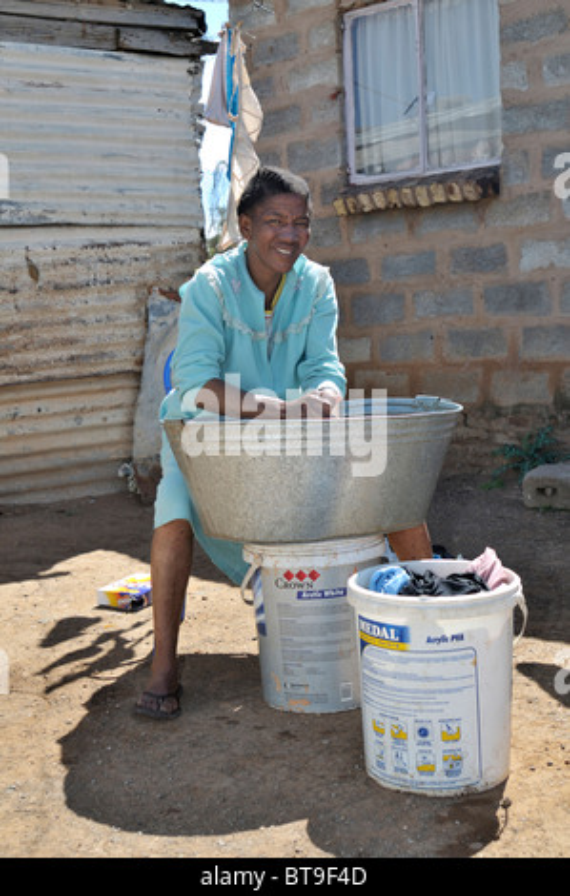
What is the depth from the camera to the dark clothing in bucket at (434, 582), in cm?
252.9
